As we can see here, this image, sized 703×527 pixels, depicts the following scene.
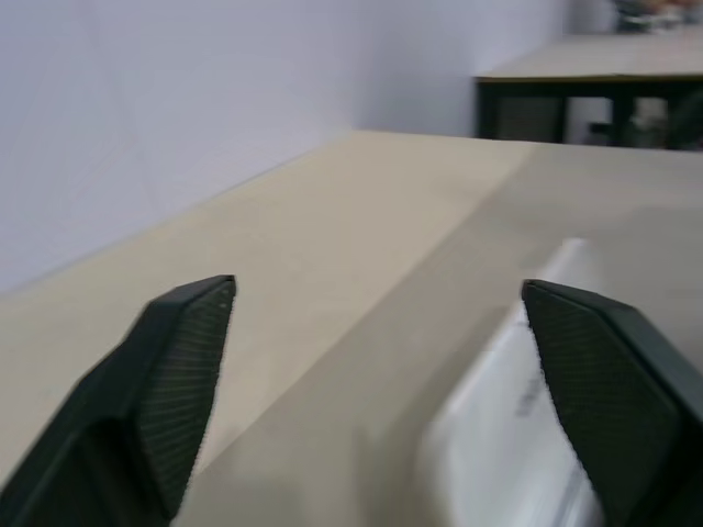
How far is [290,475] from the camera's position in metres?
0.24

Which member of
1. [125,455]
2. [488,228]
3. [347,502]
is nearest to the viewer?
[125,455]

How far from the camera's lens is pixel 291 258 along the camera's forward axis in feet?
1.49

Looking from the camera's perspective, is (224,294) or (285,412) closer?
(224,294)

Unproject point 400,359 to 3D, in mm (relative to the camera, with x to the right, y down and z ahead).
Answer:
(35, 69, 311)

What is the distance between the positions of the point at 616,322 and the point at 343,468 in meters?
0.20

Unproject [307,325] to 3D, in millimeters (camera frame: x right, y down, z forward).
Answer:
(-37, 50, 355)

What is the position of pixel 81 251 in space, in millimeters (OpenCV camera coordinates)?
(-342, -16, 537)

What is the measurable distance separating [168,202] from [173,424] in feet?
1.98

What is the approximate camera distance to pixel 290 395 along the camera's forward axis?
290 mm

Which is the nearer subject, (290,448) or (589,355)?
(589,355)

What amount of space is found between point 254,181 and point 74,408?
64.0 cm

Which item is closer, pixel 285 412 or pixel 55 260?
pixel 285 412

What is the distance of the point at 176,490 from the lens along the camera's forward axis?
0.226ft

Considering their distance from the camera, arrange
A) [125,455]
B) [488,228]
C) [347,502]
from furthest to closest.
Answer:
1. [488,228]
2. [347,502]
3. [125,455]

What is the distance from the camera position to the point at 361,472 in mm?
233

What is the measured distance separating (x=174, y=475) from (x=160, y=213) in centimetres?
59.9

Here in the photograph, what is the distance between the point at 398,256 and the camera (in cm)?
43.8

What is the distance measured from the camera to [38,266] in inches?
19.69

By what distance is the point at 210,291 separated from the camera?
0.283 ft

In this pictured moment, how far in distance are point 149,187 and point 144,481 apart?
0.59m

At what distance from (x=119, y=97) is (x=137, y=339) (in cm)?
56.4

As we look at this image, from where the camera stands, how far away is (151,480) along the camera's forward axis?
6.2 centimetres
